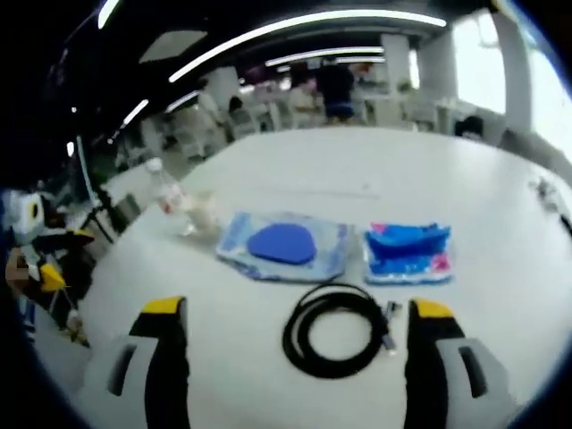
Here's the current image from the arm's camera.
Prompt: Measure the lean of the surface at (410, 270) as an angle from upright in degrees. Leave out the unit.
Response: 83

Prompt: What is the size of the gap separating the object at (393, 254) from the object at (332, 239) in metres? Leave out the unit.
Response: 0.02

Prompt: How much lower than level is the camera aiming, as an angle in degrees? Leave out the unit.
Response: 36

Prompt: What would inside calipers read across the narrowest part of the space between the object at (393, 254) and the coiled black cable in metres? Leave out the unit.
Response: 0.01

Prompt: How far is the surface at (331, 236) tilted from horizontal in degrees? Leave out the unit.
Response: 6

